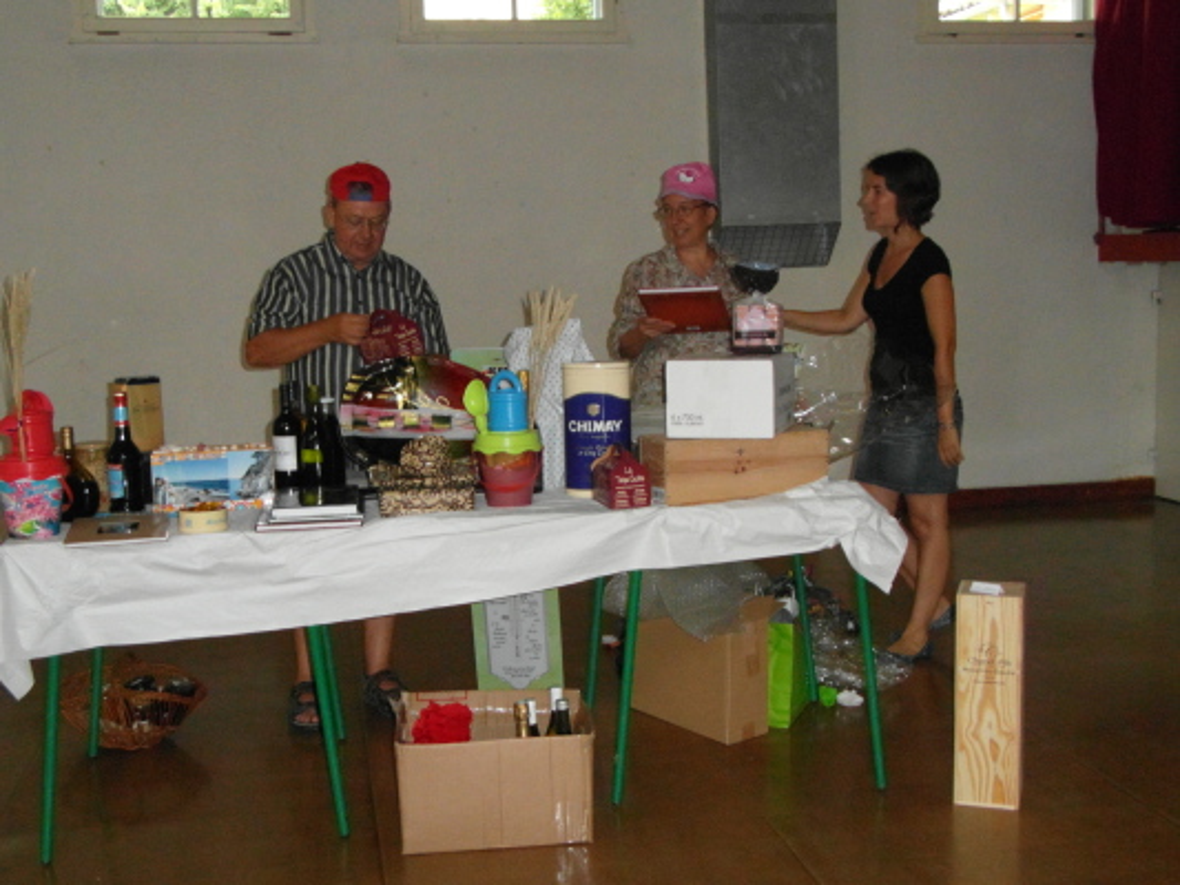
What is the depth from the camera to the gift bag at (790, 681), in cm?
417.4
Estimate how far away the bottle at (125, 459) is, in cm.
359.5
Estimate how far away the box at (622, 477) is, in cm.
351.4
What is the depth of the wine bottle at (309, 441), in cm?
367.6
